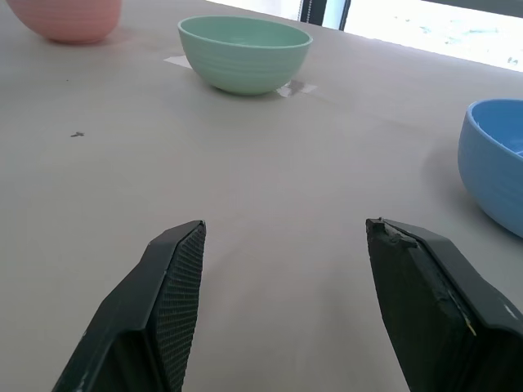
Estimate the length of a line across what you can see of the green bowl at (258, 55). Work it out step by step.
True size ≈ 10.9 cm
Endpoints: (186, 55), (305, 55)
Size in pixels = 305 - 186 = 119 px
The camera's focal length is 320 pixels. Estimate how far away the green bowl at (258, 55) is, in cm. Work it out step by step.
Depth = focal length · true size / size in pixels = 320 · 10.9 / 119 = 29.3 cm
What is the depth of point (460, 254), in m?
0.070
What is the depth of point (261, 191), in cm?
20.1
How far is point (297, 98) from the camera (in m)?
0.340
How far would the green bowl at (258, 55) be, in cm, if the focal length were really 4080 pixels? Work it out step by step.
Depth = focal length · true size / size in pixels = 4080 · 10.9 / 119 = 373.7 cm
